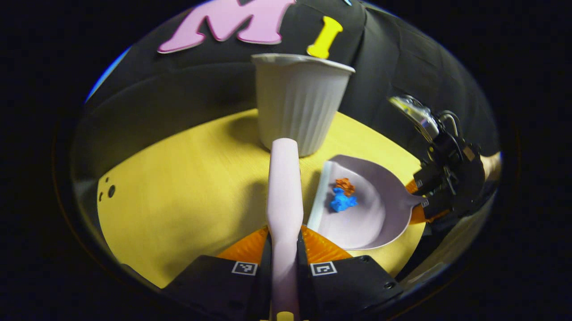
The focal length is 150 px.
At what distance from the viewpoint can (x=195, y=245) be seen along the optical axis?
0.540 feet

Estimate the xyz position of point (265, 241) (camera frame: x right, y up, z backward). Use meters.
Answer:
(-0.015, -0.070, -0.097)

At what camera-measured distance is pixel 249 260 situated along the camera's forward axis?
0.072 meters

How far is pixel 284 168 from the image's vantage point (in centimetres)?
14.1

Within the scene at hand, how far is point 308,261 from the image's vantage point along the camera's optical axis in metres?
0.073

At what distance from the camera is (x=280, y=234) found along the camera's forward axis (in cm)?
9.7

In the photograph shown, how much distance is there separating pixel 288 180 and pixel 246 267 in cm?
9.2

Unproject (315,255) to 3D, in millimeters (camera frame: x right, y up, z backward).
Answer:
(21, -73, -79)

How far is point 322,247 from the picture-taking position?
0.292 ft

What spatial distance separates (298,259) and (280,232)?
0.092 ft

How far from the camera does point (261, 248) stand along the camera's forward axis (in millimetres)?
88

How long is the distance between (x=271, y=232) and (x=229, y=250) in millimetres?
38

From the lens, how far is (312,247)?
9.0 centimetres

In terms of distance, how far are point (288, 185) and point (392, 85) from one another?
0.532m

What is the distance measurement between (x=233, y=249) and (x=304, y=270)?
0.054 meters

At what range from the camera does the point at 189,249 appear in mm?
156

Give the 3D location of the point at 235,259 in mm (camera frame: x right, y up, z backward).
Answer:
(-34, -73, -72)
